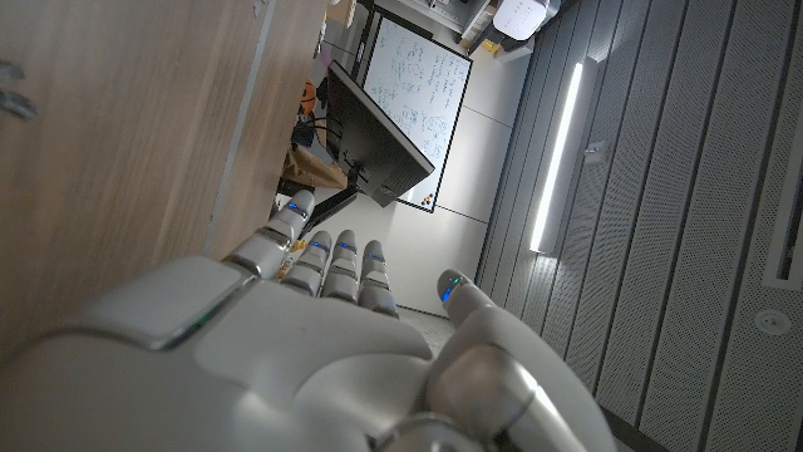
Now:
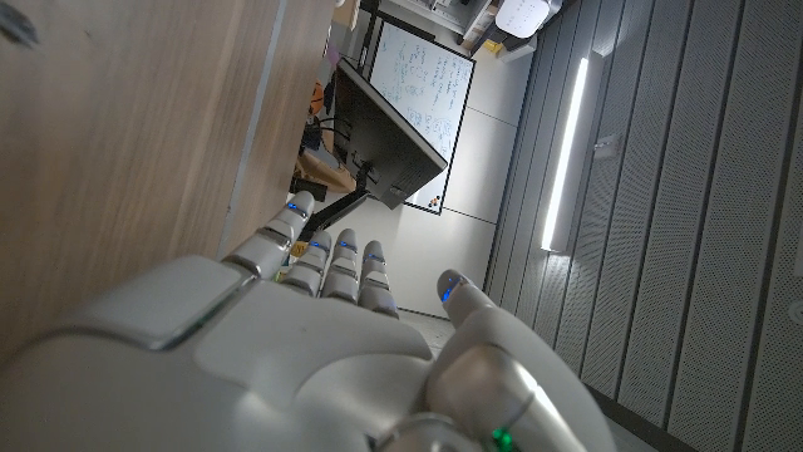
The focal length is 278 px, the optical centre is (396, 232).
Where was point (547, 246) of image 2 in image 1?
[536, 248]
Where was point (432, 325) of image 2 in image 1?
[421, 321]
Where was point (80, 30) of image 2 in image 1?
[73, 96]
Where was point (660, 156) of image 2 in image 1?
[646, 164]
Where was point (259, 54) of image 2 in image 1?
[241, 76]
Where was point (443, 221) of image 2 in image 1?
[436, 219]
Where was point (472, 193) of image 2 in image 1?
[465, 192]
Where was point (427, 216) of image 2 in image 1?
[419, 214]
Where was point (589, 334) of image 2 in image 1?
[571, 334]
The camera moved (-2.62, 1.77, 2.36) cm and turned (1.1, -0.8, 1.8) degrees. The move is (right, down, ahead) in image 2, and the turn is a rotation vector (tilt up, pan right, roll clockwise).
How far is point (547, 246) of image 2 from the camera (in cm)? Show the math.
In image 1: (536, 248)
Lens distortion: small
With the camera's turn undone = (536, 248) rotated by (-1.1, 0.8, -1.8) degrees = (542, 249)
Disparity in x = 542 − 547 = -5 px, too small to triangulate
Depth ≈ 182.3 cm
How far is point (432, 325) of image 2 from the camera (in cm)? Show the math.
In image 1: (421, 321)
Lens distortion: small
With the camera's turn undone = (421, 321) rotated by (-1.1, 0.8, -1.8) degrees = (428, 326)
Disparity in x = 428 − 432 = -4 px, too small to triangulate
Depth ≈ 219.0 cm
